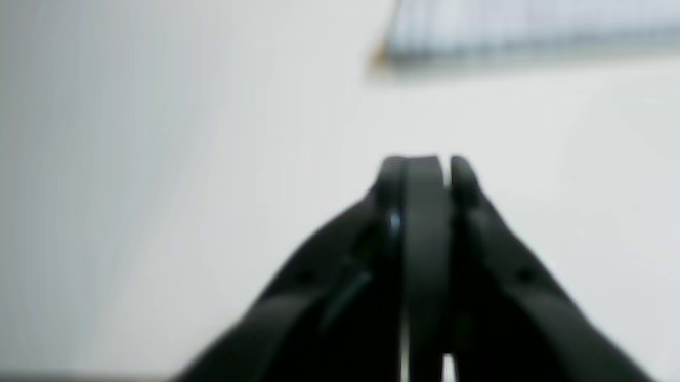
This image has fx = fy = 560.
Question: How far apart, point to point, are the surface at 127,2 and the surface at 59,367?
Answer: 188 mm.

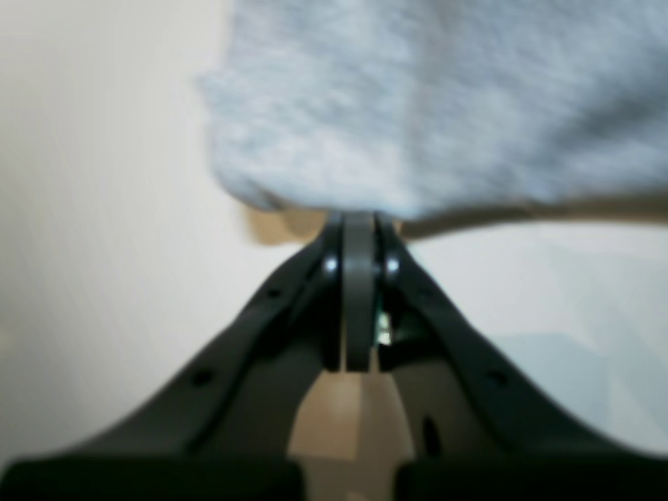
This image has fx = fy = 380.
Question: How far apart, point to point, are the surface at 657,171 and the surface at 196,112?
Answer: 188 mm.

